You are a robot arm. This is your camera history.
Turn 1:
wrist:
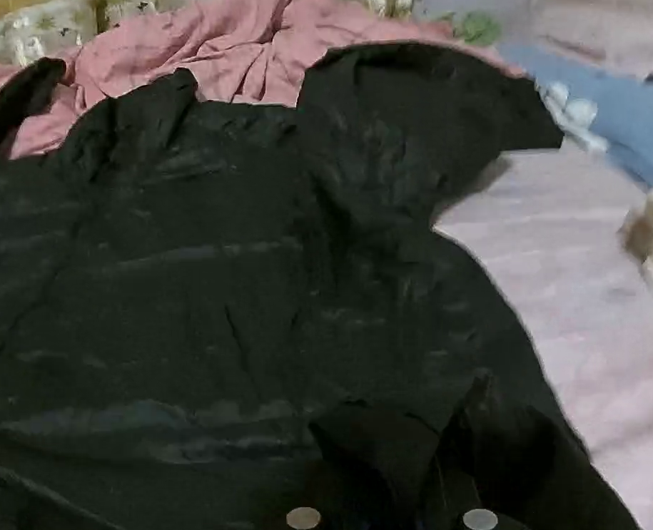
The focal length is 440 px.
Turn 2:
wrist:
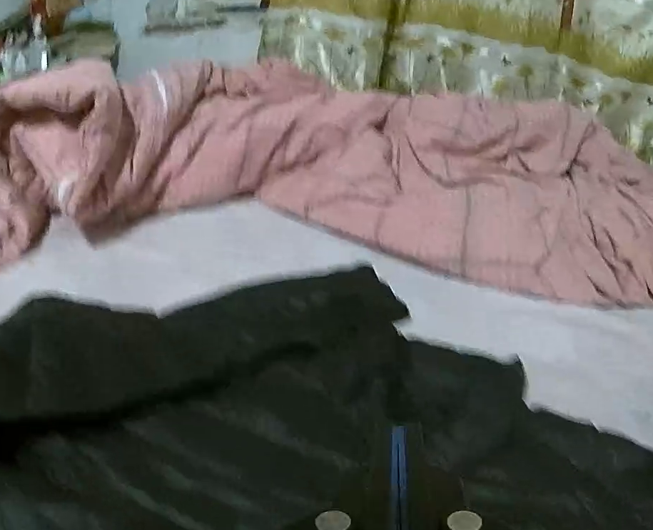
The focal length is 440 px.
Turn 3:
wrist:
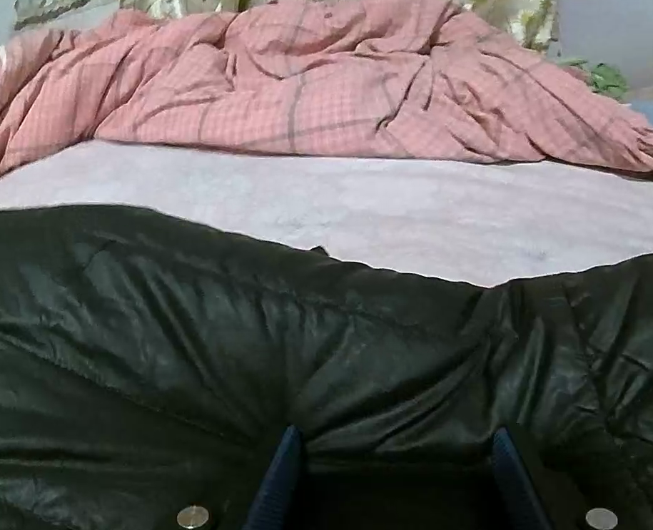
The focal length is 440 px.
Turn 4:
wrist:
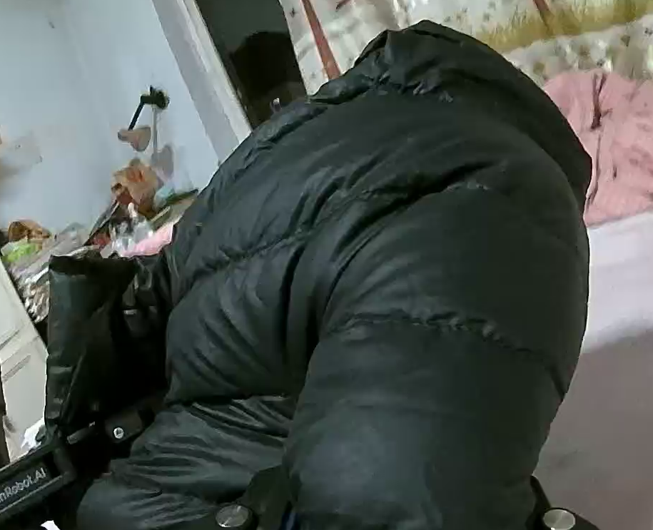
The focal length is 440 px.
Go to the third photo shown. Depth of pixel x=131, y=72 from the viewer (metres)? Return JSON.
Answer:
{"value_m": 0.584}
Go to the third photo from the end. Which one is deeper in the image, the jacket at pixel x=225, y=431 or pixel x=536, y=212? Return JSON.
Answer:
{"value": "pixel x=536, y=212"}
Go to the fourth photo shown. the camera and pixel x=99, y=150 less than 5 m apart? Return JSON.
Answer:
{"value": true}
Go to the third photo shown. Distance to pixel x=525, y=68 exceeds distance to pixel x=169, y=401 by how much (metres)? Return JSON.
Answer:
{"value_m": 0.342}
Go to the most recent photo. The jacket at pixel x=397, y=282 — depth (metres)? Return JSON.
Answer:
{"value_m": 0.094}
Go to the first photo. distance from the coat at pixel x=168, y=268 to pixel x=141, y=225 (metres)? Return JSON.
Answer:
{"value_m": 0.070}
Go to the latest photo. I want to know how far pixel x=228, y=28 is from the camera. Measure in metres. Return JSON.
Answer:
{"value_m": 1.809}
